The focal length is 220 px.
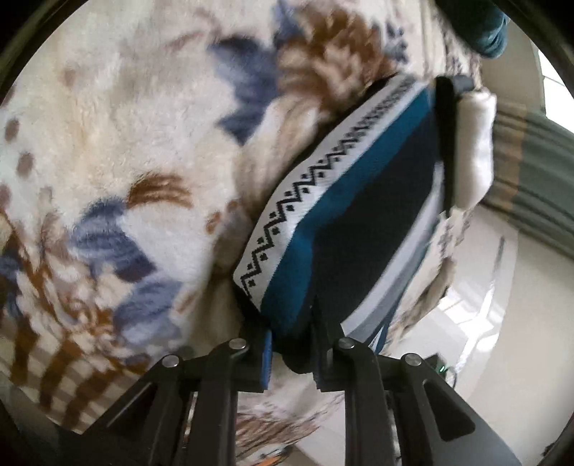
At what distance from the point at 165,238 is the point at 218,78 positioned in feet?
0.271

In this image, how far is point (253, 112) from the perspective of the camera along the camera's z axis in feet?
0.326

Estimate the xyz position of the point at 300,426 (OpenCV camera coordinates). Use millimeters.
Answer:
(28, 446, 393)

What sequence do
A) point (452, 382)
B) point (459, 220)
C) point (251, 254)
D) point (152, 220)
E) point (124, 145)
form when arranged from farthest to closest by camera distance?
point (459, 220) > point (452, 382) > point (251, 254) > point (152, 220) > point (124, 145)

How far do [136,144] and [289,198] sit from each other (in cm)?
8.2

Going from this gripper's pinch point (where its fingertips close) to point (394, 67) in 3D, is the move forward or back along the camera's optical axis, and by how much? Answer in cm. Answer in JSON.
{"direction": "forward", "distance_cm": 2.7}

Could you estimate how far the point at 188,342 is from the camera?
0.122m

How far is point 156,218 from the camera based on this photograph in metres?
0.088

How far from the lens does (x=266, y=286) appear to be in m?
0.108

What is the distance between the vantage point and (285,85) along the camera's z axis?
0.103 metres

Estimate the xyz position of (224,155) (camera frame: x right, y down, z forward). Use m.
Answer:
(-0.032, -0.043, 0.099)

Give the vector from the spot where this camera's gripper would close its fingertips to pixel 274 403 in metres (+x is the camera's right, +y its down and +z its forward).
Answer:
(-0.020, 0.193, 0.118)

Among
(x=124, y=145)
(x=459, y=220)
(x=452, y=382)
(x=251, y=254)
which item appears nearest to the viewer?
(x=124, y=145)

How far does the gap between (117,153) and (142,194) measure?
0.075ft

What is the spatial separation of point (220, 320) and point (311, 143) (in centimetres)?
13.0

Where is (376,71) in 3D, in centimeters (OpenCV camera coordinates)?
(8.0, -15.7, 14.3)

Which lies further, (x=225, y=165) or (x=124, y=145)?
(x=225, y=165)

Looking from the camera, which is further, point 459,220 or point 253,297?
point 459,220

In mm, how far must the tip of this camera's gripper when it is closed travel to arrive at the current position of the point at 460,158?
434

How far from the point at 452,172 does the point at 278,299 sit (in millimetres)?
440

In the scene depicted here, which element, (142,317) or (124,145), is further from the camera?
(142,317)

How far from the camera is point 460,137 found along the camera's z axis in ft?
0.925

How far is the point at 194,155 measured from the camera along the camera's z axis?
0.090 metres

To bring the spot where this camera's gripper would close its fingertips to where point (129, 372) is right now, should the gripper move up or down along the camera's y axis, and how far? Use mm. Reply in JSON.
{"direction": "down", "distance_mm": 51}

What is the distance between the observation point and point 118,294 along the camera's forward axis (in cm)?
8.4

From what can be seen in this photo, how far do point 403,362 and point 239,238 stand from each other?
103 mm

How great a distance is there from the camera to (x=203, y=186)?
0.099 m
